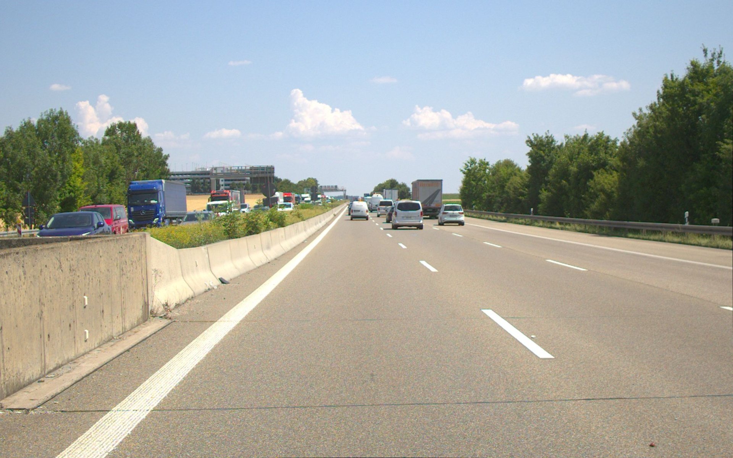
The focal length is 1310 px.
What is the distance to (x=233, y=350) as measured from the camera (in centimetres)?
1390

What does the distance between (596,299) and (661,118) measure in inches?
2245

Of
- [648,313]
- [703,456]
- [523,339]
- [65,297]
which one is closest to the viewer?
[703,456]

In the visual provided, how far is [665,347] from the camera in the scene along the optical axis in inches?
571

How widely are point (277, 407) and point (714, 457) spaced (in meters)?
3.47

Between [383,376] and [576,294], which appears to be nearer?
[383,376]

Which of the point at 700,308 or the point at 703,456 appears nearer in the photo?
the point at 703,456

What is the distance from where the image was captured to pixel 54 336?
11280 mm

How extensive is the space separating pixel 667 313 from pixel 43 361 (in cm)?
1067

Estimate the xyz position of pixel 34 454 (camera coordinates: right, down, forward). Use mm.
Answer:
(-2071, 1435, 8206)

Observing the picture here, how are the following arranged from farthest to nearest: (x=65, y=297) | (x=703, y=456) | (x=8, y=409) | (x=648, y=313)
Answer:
(x=648, y=313) > (x=65, y=297) > (x=8, y=409) > (x=703, y=456)

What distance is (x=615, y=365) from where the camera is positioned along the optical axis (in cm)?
1277

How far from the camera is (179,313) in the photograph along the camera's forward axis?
17141 mm

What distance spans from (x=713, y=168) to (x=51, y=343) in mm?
53593

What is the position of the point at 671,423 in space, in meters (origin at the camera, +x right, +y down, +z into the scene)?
(2.21, 1.42, 9.39)

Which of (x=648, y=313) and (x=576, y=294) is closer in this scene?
(x=648, y=313)

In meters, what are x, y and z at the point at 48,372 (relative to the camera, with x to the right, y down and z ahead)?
(-2.67, 1.25, 11.07)

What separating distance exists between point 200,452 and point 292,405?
1.96m

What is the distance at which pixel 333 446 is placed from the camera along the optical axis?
843 centimetres

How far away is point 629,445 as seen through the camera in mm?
8512

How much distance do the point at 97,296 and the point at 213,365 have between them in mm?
1482

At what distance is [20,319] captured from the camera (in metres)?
10.2

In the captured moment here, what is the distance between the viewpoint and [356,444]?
8.50 m
